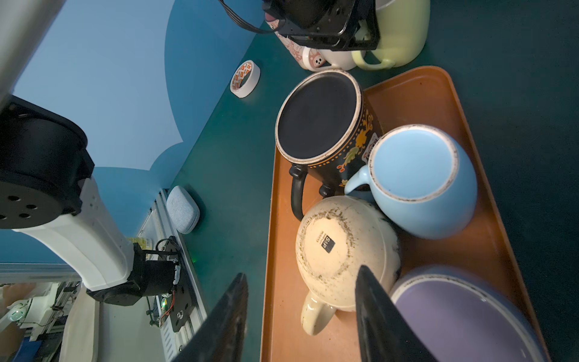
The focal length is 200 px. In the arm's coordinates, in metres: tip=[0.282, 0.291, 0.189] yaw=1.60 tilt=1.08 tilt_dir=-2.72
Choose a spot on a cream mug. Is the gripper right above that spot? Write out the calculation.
Cream mug: pixel (341, 244)
Going straight down, the gripper lands at: (383, 278)
Gap right in the image: about -0.006 m
Gap up in the image: about 0.024 m
Image right, in the arm's axes = (cos(yaw), sin(yaw)) = (cos(1.60), sin(1.60)) = (-0.029, 1.000)
Image up, in the arm's axes = (-sin(yaw), cos(yaw)) = (-1.000, -0.029)
Move = gap right * image right + gap up * image up = -0.006 * (-0.029, 1.000) + 0.024 * (-1.000, -0.029) = (-0.024, -0.007) m
Goal = tip + move = (0.282, 0.291) + (-0.024, -0.007) = (0.258, 0.284) m
Distance to move = sqrt((-0.024)^2 + (-0.007)^2) = 0.025 m
Lined up (within 0.02 m)? 0.025 >= 0.02, so no
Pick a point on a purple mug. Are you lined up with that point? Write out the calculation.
Purple mug: pixel (463, 316)
Going straight down, the gripper lands at: (383, 278)
Gap right in the image: about 0.062 m
Gap up in the image: about -0.018 m
Image right, in the arm's axes = (cos(yaw), sin(yaw)) = (cos(1.60), sin(1.60)) = (-0.029, 1.000)
Image up, in the arm's axes = (-sin(yaw), cos(yaw)) = (-1.000, -0.029)
Move = gap right * image right + gap up * image up = 0.062 * (-0.029, 1.000) + (-0.018) * (-1.000, -0.029) = (0.016, 0.063) m
Goal = tip + move = (0.282, 0.291) + (0.016, 0.063) = (0.298, 0.354) m
Distance to move = sqrt(0.016^2 + 0.063^2) = 0.065 m
Lined up (within 0.02 m)? 0.065 >= 0.02, so no
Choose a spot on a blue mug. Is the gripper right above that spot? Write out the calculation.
Blue mug: pixel (423, 182)
Going straight down, the gripper lands at: (383, 278)
Gap right in the image: about 0.063 m
Gap up in the image: about 0.055 m
Image right, in the arm's axes = (cos(yaw), sin(yaw)) = (cos(1.60), sin(1.60)) = (-0.029, 1.000)
Image up, in the arm's axes = (-sin(yaw), cos(yaw)) = (-1.000, -0.029)
Move = gap right * image right + gap up * image up = 0.063 * (-0.029, 1.000) + 0.055 * (-1.000, -0.029) = (-0.057, 0.061) m
Goal = tip + move = (0.282, 0.291) + (-0.057, 0.061) = (0.225, 0.352) m
Distance to move = sqrt((-0.057)^2 + 0.061^2) = 0.083 m
Lined up (within 0.02 m)? 0.083 >= 0.02, so no
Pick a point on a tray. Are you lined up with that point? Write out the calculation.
Tray: pixel (439, 93)
Going straight down, the gripper lands at: (383, 278)
Gap right in the image: about 0.107 m
Gap up in the image: about 0.187 m
Image right, in the arm's axes = (cos(yaw), sin(yaw)) = (cos(1.60), sin(1.60)) = (-0.029, 1.000)
Image up, in the arm's axes = (-sin(yaw), cos(yaw)) = (-1.000, -0.029)
Move = gap right * image right + gap up * image up = 0.107 * (-0.029, 1.000) + 0.187 * (-1.000, -0.029) = (-0.190, 0.102) m
Goal = tip + move = (0.282, 0.291) + (-0.190, 0.102) = (0.092, 0.393) m
Distance to move = sqrt((-0.190)^2 + 0.102^2) = 0.216 m
Lined up (within 0.02 m)? 0.216 >= 0.02, so no
